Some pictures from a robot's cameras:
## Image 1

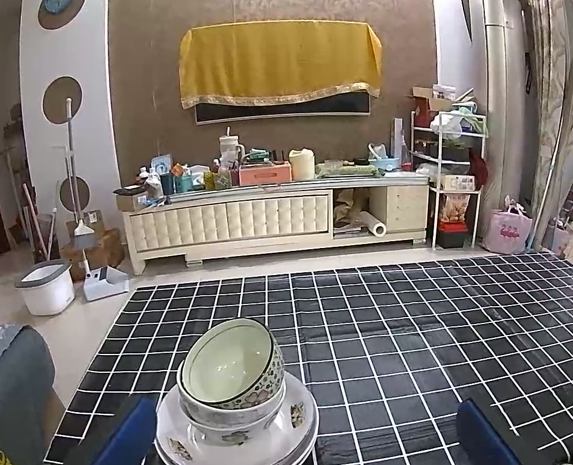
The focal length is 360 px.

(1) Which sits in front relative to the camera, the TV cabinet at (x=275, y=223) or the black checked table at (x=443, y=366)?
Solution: The black checked table
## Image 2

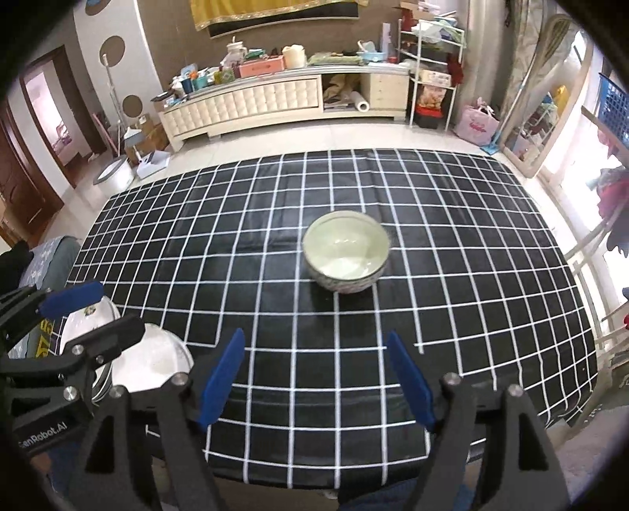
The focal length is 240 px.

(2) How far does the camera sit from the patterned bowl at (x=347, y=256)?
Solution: Roughly 32.5 centimeters
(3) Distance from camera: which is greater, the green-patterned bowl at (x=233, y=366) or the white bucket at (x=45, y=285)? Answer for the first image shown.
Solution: The white bucket
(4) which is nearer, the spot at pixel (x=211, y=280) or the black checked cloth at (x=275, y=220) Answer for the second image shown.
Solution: The spot at pixel (x=211, y=280)
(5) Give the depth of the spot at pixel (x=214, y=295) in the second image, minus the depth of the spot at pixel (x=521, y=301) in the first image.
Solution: -28.3 centimeters
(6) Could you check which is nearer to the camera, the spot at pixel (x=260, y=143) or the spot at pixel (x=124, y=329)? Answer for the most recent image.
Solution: The spot at pixel (x=124, y=329)
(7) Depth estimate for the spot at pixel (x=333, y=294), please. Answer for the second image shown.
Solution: Roughly 30.5 centimeters
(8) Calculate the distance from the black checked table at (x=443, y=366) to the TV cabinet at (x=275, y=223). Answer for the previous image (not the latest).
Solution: Roughly 150.7 centimeters
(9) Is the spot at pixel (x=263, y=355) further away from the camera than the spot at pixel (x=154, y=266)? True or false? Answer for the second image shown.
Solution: False
